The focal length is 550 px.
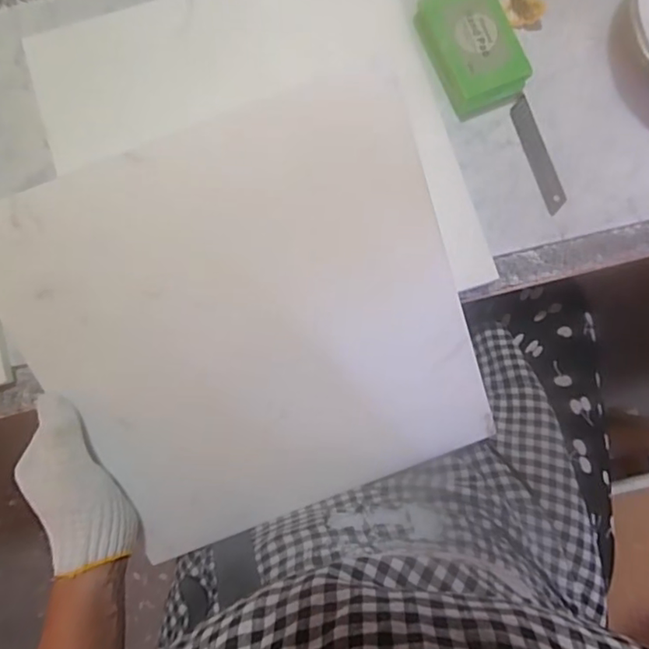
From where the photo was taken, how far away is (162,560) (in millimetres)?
459

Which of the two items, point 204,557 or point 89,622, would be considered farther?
point 204,557

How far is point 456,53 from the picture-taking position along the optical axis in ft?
1.391

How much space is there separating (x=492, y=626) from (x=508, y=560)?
7.49 inches

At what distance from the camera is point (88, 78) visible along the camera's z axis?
0.433 metres

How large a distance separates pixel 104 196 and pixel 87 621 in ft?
0.926

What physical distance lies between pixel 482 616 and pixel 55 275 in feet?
1.060

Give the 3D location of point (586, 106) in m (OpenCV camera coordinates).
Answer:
(0.219, -0.182, 0.455)

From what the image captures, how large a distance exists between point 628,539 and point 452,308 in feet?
1.119

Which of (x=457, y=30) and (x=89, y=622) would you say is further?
(x=457, y=30)

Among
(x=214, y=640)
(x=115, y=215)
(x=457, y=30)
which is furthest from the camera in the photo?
(x=457, y=30)

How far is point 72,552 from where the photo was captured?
38.1cm

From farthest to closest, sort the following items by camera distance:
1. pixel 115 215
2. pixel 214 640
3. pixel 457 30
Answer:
1. pixel 457 30
2. pixel 115 215
3. pixel 214 640

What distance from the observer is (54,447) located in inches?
15.25

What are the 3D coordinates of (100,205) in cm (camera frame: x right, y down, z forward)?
(-14.5, -7.7, 35.7)

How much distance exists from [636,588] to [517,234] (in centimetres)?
38.1

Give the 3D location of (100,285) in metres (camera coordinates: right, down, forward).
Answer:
(-0.152, -0.026, 0.376)

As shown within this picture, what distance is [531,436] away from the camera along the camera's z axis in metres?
0.475

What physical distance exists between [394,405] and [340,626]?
0.712 feet

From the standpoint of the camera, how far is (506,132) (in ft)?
1.475

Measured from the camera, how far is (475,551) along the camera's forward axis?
407 mm

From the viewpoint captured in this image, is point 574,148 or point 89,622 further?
point 574,148

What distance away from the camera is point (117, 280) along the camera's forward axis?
37.2cm
